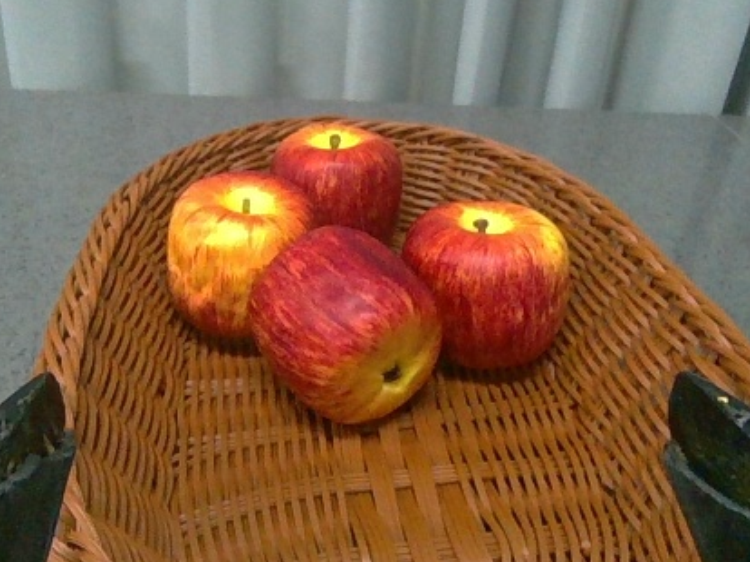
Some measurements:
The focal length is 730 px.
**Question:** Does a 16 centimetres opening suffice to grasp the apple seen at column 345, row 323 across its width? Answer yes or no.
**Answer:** Yes.

